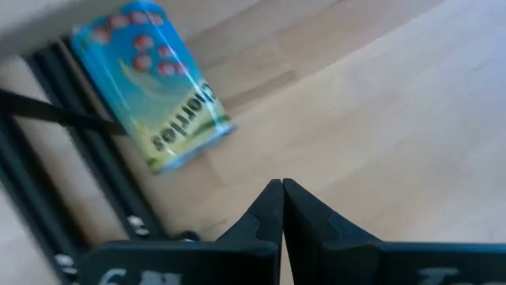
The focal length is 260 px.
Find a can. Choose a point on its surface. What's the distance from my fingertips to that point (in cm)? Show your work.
Where the fingertips would meet: pixel (279, 190), depth ≈ 11.0 cm
Can: pixel (130, 51), depth ≈ 15.1 cm
Ahead = object depth − fingertip depth = 15.1 − 11.0 = 4.1 cm
Right of the fingertips ≈ -8.4 cm
Down from the fingertips ≈ -7.5 cm
Distance = √(ahead² + right² + down²) = √(4.1² + (-8.4)² + (-7.5)²) = 12.0 cm
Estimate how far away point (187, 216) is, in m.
0.214
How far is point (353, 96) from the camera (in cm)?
23.5
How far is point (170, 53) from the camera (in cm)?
15.6
